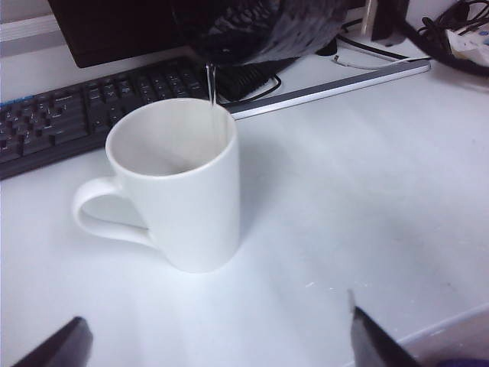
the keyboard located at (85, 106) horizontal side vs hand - Left
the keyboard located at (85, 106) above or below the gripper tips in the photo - Above
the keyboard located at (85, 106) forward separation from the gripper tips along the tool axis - 0.36 m
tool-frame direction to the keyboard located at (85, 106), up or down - Down
